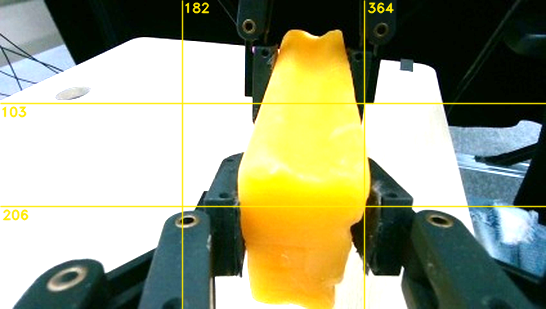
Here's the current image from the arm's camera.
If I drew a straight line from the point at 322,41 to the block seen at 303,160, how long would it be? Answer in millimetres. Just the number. 83
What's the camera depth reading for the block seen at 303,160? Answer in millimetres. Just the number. 70
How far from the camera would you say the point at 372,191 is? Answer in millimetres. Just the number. 78
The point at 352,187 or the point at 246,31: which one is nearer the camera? point at 352,187
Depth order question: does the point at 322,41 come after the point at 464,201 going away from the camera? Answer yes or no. No.
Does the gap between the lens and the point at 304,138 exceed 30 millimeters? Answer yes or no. Yes.
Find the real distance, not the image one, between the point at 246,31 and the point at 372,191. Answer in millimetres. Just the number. 90
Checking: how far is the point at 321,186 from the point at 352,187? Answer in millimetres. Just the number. 8
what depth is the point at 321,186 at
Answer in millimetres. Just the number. 67
